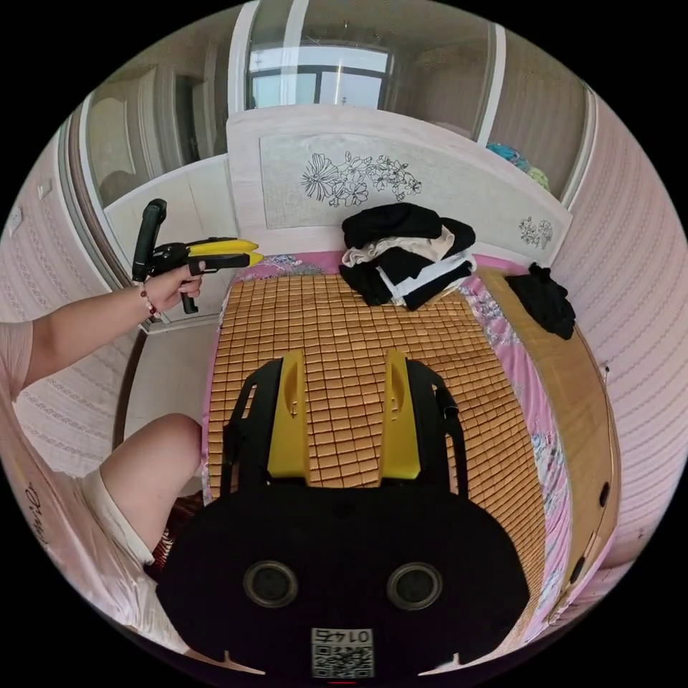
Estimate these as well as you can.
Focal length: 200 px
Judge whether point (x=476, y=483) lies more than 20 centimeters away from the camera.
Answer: Yes.
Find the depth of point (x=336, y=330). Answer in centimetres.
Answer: 54.8
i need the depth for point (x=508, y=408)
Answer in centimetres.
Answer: 47.0
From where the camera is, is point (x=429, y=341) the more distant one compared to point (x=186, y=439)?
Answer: Yes.
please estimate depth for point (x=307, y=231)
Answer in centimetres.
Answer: 65.1
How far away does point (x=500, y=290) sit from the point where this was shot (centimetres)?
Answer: 76.7
